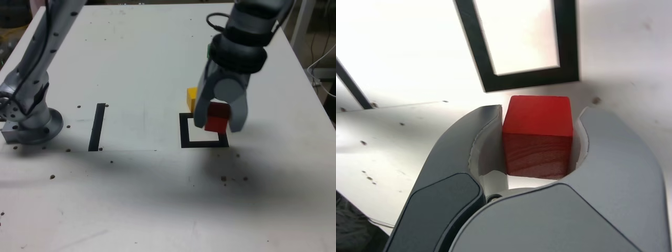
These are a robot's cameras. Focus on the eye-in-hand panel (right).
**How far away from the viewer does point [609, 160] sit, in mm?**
~69 millimetres

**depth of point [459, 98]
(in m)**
~0.23 metres

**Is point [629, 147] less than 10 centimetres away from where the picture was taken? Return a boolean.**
true

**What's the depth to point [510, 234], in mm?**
~52 millimetres

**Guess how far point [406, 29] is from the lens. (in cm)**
~20 centimetres

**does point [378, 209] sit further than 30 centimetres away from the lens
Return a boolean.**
true

